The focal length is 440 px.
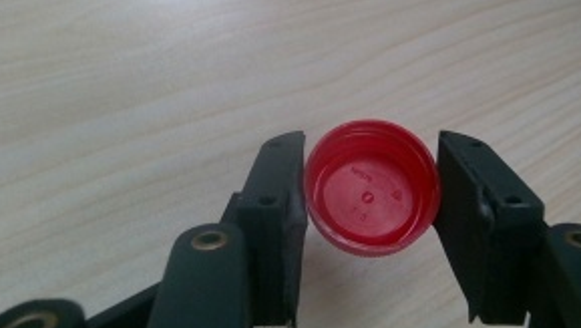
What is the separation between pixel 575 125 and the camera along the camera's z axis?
188mm

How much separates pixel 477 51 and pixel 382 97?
64 mm

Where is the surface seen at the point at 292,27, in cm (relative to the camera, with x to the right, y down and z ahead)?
(0.1, -6.0, 18.9)

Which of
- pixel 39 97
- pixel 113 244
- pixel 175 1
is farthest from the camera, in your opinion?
pixel 175 1

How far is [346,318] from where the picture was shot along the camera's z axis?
130 mm

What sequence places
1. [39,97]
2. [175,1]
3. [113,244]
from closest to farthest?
[113,244]
[39,97]
[175,1]

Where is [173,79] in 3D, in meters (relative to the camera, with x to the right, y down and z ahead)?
(-0.043, -0.031, 0.164)

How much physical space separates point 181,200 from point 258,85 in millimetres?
55

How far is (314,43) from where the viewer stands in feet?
0.609

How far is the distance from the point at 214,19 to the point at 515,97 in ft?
0.455

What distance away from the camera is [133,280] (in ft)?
0.418

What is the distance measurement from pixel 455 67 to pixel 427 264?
98 millimetres

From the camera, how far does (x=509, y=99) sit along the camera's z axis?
0.620ft

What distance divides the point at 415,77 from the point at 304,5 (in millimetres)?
61

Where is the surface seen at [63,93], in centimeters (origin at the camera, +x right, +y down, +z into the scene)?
(-7.7, -2.4, 15.4)

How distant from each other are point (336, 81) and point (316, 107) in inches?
0.67

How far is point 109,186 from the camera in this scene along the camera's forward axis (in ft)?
0.460

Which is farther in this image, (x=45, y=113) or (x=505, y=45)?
(x=505, y=45)

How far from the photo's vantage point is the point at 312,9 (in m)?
0.197

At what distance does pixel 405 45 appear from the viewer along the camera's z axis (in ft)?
0.639

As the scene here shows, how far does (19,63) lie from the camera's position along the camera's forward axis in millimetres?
157

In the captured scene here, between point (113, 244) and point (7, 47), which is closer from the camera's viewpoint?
point (113, 244)

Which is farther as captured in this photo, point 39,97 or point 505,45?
point 505,45
